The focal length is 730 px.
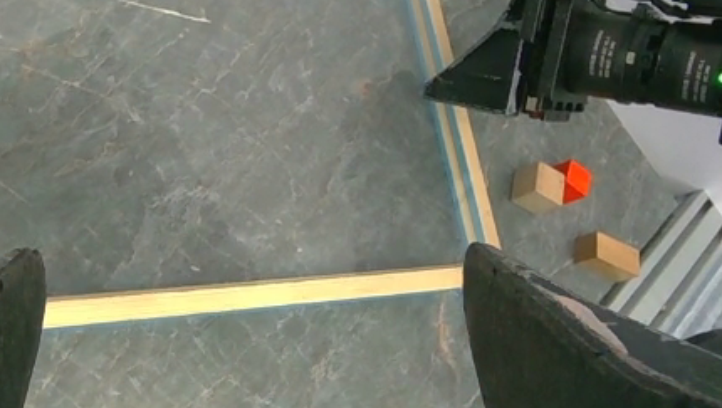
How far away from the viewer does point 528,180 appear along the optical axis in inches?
24.73

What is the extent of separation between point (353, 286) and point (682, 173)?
0.44 meters

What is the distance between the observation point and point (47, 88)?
44.1 centimetres

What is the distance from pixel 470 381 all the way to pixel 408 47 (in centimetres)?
27.7

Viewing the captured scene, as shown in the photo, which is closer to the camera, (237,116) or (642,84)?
(642,84)

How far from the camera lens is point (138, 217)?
0.45 meters

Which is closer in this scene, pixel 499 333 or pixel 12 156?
pixel 499 333

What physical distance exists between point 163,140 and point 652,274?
18.59 inches

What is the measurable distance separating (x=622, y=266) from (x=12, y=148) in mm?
496

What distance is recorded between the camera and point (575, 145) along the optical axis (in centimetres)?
70.7

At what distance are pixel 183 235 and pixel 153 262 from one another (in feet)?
0.09

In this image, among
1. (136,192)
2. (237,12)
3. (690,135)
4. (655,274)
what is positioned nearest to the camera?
(136,192)

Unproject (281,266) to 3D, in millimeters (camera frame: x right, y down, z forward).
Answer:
(-57, 42, 498)

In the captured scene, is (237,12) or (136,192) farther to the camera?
(237,12)

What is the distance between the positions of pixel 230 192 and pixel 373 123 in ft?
0.47

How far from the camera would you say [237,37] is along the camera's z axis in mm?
533

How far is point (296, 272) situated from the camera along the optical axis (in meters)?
0.50

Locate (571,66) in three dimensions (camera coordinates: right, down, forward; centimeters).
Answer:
(13.3, -8.9, 48.7)

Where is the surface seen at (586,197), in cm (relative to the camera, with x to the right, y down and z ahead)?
(20.1, -0.7, 69.3)

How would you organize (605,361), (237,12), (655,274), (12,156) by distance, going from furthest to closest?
(655,274), (237,12), (12,156), (605,361)

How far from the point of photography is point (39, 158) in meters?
0.42

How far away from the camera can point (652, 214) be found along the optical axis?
0.74 metres

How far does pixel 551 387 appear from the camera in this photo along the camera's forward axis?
0.356ft
